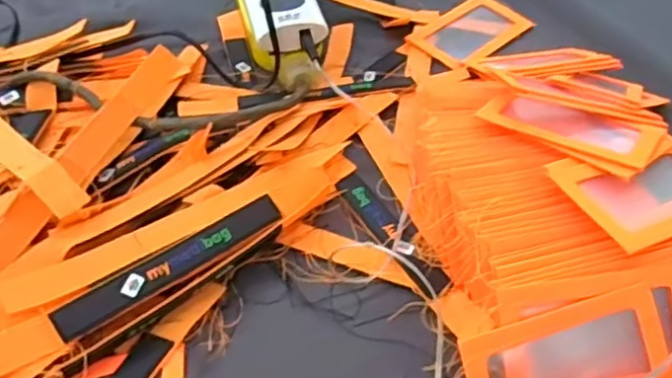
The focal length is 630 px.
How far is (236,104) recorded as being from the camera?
0.485 metres

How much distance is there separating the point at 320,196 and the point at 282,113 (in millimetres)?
83

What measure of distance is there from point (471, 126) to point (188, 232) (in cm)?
18.0

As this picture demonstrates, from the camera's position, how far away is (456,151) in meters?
0.375

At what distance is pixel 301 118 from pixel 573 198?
210mm

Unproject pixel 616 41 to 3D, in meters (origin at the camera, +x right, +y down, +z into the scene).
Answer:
(0.242, -0.127, 0.526)

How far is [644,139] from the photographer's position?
1.194 ft

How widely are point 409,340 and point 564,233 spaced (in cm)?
10.1

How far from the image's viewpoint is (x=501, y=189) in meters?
0.341

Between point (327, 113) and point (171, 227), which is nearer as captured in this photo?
point (171, 227)

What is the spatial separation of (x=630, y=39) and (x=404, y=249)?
11.96 inches

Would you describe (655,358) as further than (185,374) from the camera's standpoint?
No

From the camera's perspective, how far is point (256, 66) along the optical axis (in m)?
0.539

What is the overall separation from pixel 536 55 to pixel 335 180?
0.693 feet

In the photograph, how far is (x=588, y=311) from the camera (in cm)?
30.0

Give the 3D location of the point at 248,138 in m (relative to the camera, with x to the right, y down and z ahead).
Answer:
(-0.059, -0.034, 0.447)

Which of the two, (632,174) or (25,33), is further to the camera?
(25,33)

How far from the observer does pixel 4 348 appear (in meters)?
0.322

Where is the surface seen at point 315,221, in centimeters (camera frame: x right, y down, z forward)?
(-1.2, 2.1, 41.1)

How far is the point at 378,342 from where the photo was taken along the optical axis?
0.341 m

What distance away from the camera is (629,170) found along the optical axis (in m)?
0.331

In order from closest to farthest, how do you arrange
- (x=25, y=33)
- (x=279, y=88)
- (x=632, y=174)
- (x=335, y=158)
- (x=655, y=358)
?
1. (x=655, y=358)
2. (x=632, y=174)
3. (x=335, y=158)
4. (x=279, y=88)
5. (x=25, y=33)

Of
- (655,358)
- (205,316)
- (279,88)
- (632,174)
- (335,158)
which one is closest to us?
(655,358)
